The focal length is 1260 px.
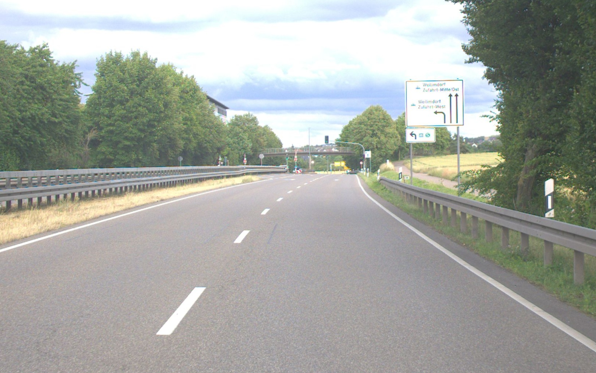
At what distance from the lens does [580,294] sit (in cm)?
1487

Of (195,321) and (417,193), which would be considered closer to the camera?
(195,321)

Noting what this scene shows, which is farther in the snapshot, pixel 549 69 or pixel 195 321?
pixel 549 69

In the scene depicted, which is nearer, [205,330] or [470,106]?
[205,330]

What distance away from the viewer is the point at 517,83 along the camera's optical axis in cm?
3821

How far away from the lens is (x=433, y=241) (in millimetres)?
23399

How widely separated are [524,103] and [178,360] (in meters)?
28.0

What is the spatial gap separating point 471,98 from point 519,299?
40579 mm

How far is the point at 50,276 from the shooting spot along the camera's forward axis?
16009 millimetres

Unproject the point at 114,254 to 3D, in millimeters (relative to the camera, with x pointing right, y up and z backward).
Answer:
(-2810, -1044, -19376)

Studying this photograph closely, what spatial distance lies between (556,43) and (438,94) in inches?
862

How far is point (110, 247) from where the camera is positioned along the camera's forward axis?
21.2 meters

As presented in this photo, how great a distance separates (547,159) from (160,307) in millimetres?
17791

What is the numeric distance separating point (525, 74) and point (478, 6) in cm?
395

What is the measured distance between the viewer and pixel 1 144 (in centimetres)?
7788

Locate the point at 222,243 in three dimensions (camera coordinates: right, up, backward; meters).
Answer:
(-1.33, -1.00, -22.43)

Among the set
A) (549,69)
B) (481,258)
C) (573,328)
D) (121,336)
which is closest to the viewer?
(121,336)

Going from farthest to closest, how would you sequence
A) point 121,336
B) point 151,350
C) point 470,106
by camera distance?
point 470,106, point 121,336, point 151,350

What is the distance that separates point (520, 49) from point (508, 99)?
18.7 ft

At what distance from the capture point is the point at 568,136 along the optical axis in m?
33.4

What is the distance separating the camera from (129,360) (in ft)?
31.3

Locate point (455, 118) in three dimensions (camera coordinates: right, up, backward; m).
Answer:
(6.73, 2.89, -53.83)

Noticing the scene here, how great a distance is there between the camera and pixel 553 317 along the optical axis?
1216 centimetres
